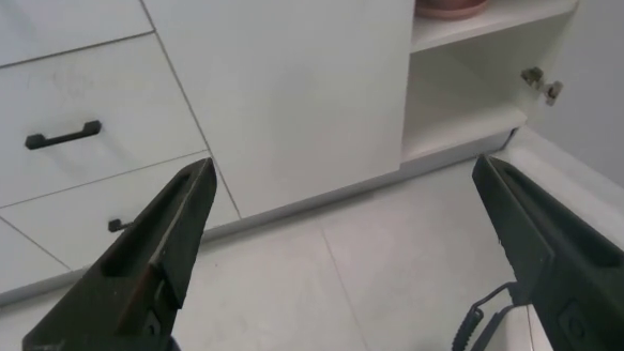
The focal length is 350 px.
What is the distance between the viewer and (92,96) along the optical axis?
514 millimetres

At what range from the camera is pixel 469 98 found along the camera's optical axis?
3.159 ft

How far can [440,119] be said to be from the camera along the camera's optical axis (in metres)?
0.920

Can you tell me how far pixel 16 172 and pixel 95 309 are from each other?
2.155ft

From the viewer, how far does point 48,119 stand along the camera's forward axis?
52.0 cm

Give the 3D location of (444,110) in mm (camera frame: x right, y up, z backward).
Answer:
(363, 177, -942)

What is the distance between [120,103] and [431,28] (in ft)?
1.880

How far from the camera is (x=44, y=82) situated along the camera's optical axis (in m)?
0.484

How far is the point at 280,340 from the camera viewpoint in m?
0.712

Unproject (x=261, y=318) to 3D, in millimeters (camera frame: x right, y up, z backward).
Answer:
(-107, -309, -749)

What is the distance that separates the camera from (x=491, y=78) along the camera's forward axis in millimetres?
955

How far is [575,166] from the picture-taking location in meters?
0.890

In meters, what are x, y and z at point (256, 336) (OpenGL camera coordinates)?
(-0.115, -0.338, -0.724)

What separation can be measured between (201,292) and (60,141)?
439 millimetres

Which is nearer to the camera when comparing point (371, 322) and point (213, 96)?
point (213, 96)

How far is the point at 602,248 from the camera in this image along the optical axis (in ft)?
0.258

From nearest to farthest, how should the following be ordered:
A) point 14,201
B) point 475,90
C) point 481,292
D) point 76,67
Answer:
1. point 76,67
2. point 14,201
3. point 481,292
4. point 475,90

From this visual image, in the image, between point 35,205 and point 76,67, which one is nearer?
point 76,67

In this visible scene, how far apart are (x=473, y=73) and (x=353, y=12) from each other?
64.0 cm

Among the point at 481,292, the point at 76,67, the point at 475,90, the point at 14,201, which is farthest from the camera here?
the point at 475,90

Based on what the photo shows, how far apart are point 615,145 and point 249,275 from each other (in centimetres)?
84.4

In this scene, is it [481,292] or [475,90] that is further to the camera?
[475,90]

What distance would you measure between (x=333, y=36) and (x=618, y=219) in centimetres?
82.4
